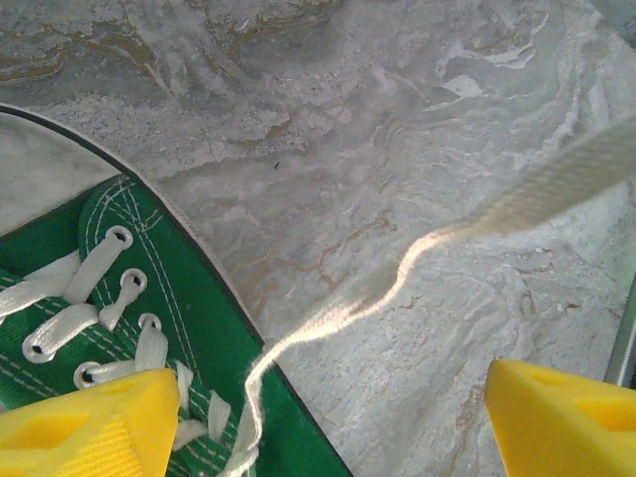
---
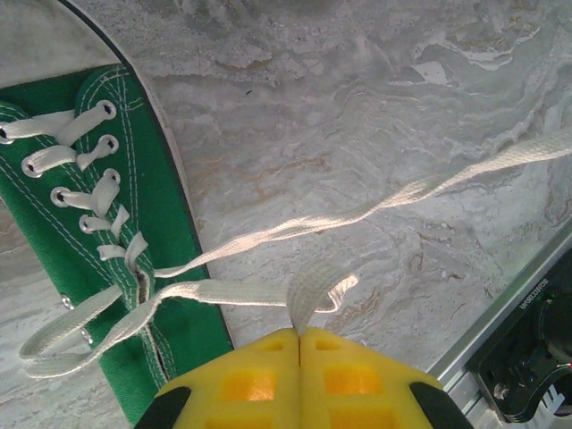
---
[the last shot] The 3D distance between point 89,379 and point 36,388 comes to 2.5 cm.
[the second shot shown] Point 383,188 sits 27.3 cm from the camera.
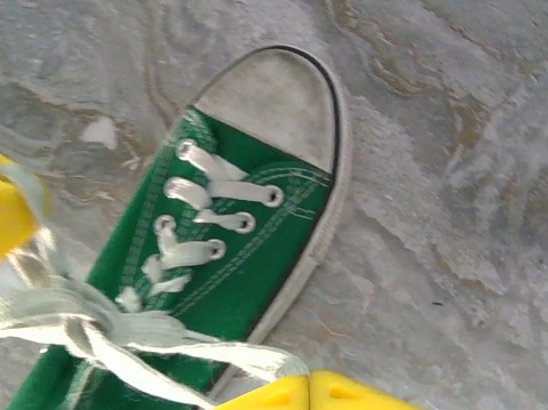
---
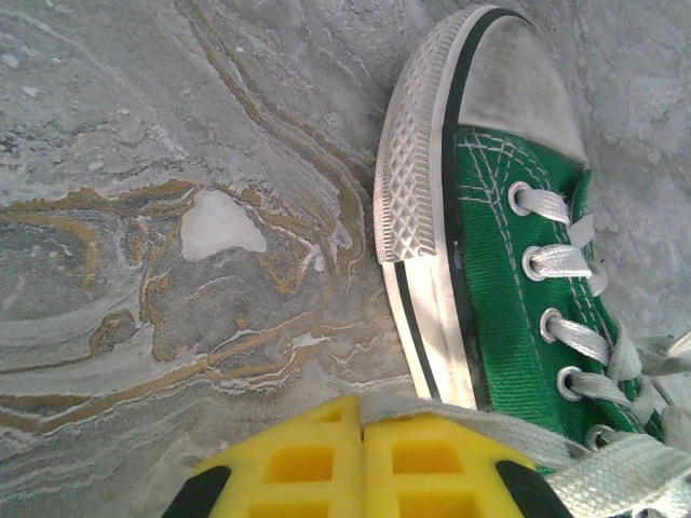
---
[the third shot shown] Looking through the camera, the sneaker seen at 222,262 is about 19.3 cm away.
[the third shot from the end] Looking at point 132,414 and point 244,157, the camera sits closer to point 132,414.
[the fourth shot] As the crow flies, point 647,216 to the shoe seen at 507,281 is 22.1 cm.
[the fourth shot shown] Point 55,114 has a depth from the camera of 9.0 cm.
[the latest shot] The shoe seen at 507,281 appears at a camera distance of 10.8 cm.
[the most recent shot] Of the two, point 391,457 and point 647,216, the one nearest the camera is point 391,457.
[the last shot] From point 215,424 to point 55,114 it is 7.6 cm.
